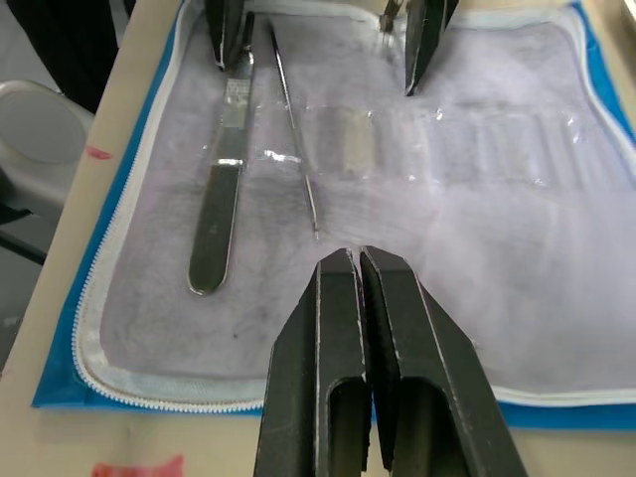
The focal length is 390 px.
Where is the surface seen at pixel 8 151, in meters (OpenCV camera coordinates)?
(-0.208, -0.056, 0.258)

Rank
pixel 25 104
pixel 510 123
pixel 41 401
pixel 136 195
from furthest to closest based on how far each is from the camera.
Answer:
pixel 25 104
pixel 510 123
pixel 136 195
pixel 41 401

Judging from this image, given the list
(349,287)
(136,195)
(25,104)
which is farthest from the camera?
(25,104)

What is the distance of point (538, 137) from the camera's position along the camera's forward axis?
0.142m

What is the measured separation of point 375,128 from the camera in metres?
0.142

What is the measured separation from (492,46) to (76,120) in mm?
298

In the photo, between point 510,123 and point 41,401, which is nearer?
point 41,401

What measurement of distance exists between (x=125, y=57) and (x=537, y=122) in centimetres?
16.5

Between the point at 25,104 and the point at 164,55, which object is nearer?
the point at 164,55

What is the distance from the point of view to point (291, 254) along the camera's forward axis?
0.118m

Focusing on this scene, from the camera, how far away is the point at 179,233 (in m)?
0.119

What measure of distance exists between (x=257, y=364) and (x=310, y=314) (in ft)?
0.138

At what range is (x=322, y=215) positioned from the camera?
125 millimetres

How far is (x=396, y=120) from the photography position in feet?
0.473

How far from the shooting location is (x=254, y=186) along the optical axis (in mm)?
128

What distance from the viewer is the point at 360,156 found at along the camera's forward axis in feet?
0.447

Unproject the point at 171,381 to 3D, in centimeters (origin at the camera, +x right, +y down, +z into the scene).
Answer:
(-3.8, 3.8, 10.0)

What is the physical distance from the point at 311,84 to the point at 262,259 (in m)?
0.075

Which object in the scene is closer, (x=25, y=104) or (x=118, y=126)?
(x=118, y=126)

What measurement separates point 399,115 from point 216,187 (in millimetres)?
72

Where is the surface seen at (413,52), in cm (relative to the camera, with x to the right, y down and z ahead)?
(3.7, -7.2, 15.1)

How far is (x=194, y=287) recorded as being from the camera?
112 millimetres

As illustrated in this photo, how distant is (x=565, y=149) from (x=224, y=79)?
130 mm
